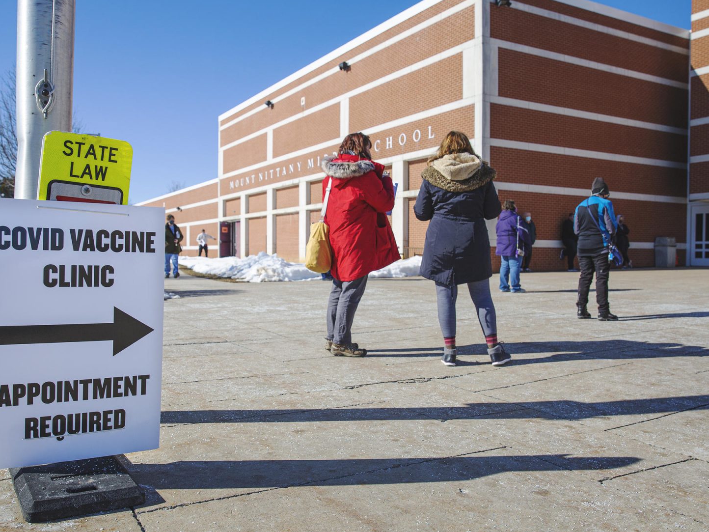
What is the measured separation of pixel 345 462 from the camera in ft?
9.15

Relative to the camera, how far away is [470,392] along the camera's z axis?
13.5 feet

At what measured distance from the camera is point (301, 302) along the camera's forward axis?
10.1 metres

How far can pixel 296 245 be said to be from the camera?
3087cm

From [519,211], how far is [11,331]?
2017cm

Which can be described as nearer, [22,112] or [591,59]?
[22,112]

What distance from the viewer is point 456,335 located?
613 cm

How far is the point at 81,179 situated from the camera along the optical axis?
8.62 feet

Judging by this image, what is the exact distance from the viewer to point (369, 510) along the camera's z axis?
2.28 meters

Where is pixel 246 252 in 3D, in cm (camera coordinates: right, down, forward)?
(-666, -84, 3700)

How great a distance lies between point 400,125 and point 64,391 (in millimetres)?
22361

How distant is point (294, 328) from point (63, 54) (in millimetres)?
4501

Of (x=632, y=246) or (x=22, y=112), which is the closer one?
(x=22, y=112)

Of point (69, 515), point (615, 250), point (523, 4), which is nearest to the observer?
point (69, 515)

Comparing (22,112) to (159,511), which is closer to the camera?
(159,511)

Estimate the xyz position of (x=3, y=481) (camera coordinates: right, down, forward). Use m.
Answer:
(-1.47, 0.90, 2.46)

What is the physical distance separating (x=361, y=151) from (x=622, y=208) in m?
20.8

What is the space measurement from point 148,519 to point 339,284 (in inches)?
136

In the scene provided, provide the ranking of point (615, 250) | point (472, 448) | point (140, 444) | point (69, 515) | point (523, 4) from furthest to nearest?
point (523, 4) → point (615, 250) → point (472, 448) → point (140, 444) → point (69, 515)

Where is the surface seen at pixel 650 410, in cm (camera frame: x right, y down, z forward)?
(176, 86, 370)

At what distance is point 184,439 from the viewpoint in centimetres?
307

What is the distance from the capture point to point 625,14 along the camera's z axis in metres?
23.7

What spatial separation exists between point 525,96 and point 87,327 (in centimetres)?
2099
